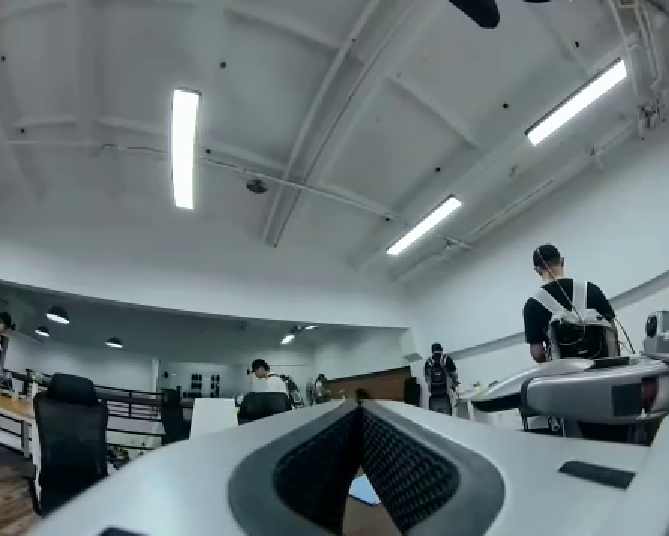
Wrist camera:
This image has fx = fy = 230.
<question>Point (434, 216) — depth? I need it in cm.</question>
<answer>251.9 centimetres</answer>
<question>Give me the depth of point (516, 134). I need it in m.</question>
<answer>1.834 metres</answer>
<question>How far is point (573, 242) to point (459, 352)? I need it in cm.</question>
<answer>258.0 centimetres</answer>
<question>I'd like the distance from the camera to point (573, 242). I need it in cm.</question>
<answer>210.9 centimetres</answer>
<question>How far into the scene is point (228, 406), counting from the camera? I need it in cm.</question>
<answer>58.4 centimetres</answer>
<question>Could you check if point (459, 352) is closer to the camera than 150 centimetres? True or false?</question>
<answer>false</answer>
